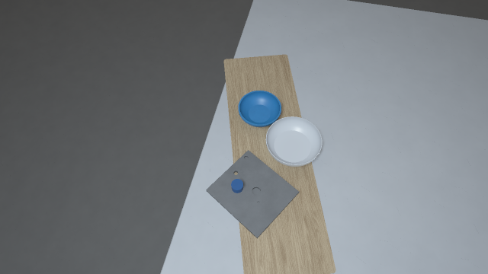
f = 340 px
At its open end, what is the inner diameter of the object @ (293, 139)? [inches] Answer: 5.5 inches
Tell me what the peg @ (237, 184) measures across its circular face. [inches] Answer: 1.2 inches
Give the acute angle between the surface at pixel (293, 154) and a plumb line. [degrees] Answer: 90 degrees
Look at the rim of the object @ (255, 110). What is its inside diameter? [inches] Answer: 4.4 inches
